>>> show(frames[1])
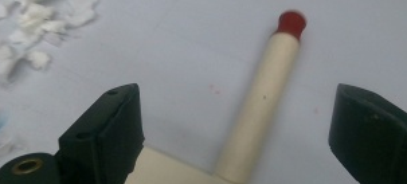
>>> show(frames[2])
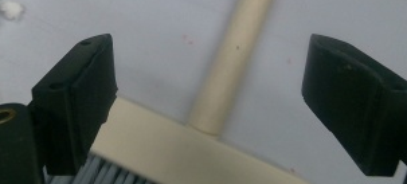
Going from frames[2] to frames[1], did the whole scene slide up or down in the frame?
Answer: down
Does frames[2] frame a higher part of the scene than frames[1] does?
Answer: no
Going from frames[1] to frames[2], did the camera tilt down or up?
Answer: down
